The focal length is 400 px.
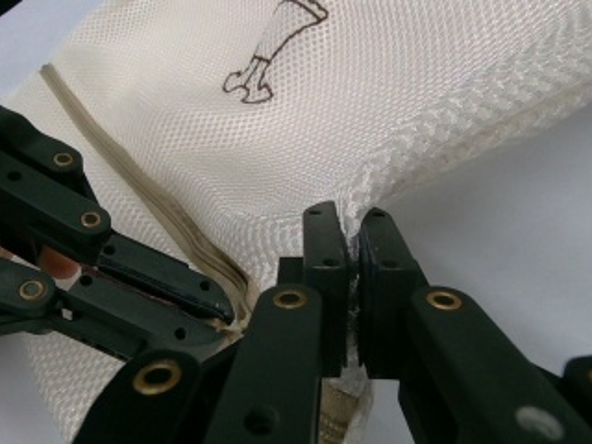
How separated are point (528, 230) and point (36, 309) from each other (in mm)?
165

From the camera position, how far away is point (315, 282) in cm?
7.8

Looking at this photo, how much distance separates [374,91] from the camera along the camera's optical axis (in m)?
0.198

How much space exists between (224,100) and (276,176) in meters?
0.068

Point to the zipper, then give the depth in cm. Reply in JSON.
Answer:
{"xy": [148, 198], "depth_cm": 21.1}

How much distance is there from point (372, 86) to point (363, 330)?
0.150 meters

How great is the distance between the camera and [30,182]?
0.424 feet

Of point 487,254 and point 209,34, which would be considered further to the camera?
point 209,34

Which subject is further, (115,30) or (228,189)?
(115,30)

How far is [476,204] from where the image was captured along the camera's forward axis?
163 mm

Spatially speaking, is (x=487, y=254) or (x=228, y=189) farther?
(x=228, y=189)

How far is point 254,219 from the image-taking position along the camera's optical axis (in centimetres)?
15.8

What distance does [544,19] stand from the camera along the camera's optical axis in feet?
0.518

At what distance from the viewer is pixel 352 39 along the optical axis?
8.28 inches

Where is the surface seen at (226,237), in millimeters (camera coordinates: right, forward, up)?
(-28, 164, -6)

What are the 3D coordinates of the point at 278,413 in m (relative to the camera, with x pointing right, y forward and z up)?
(-0.002, 0.048, -0.023)

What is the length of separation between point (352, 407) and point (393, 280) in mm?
41

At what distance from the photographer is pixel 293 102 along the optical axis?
21.5 cm
